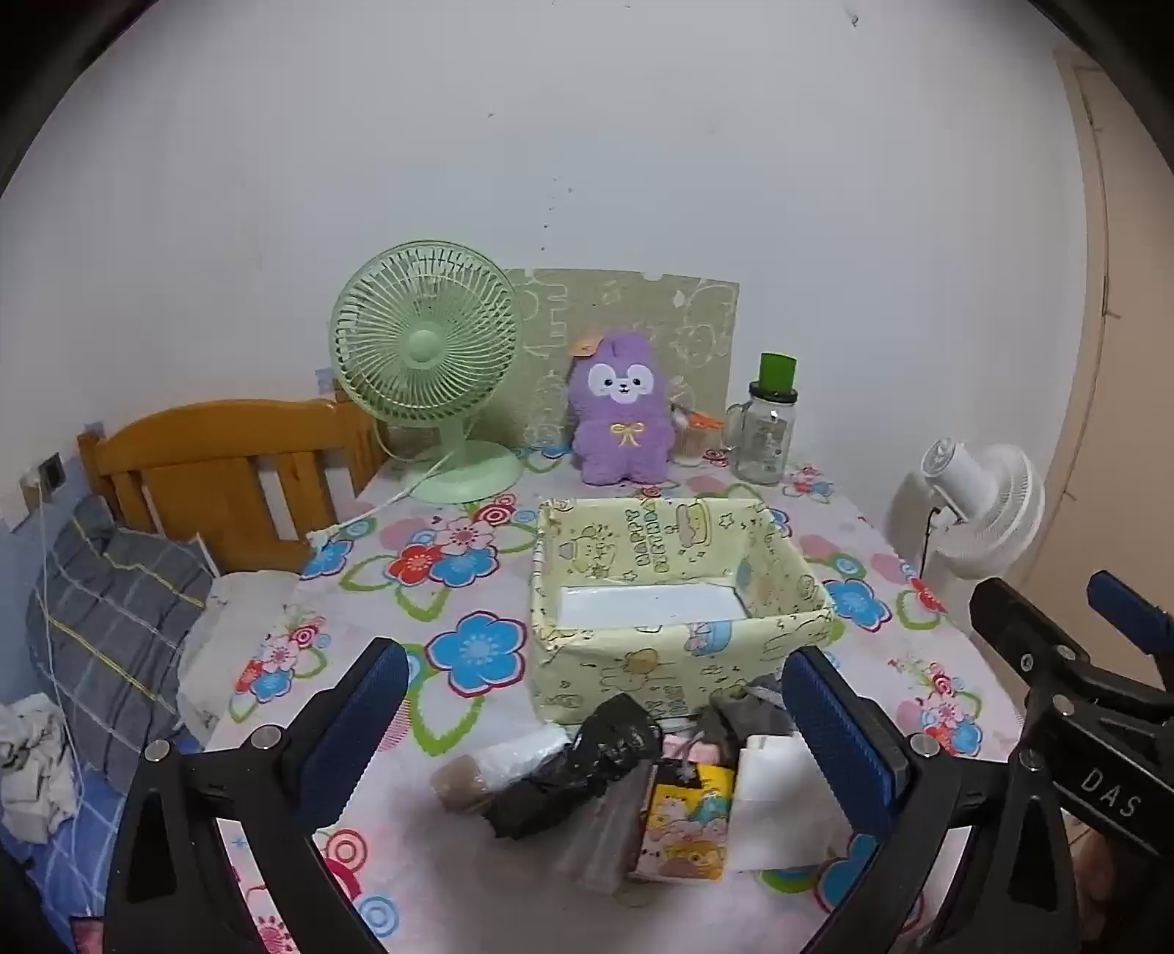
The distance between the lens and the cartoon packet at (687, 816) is 21 cm.
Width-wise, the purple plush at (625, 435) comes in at 13 cm.
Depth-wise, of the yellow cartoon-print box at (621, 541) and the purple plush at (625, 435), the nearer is the yellow cartoon-print box.
